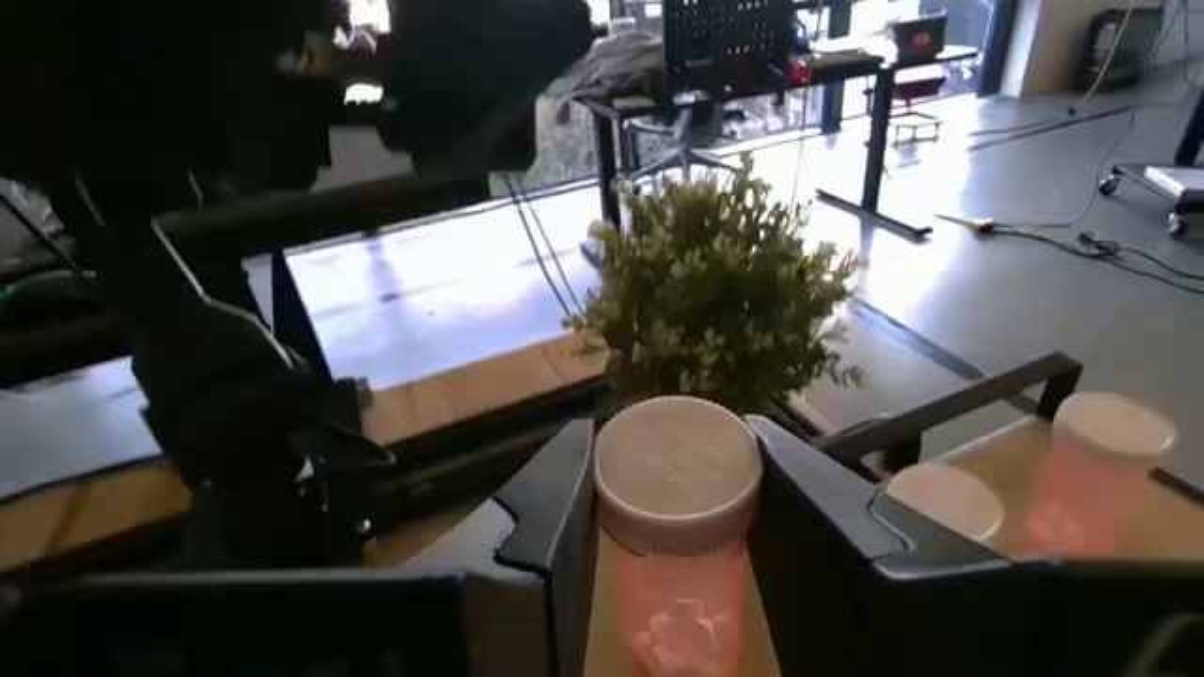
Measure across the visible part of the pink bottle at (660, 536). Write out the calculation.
Actual size: about 2.0 cm
Opposite edges: (612, 536), (744, 536)
Size in pixels = 744 - 612 = 132 px
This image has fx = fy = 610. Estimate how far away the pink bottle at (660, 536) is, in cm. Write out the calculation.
Distance = focal length * actual size / size in pixels = 610 * 2.0 / 132 = 9.2 cm
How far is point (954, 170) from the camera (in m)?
3.30
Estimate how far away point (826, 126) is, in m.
3.74
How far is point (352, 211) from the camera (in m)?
0.69
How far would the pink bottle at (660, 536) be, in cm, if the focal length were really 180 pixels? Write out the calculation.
Distance = focal length * actual size / size in pixels = 180 * 2.0 / 132 = 2.7 cm
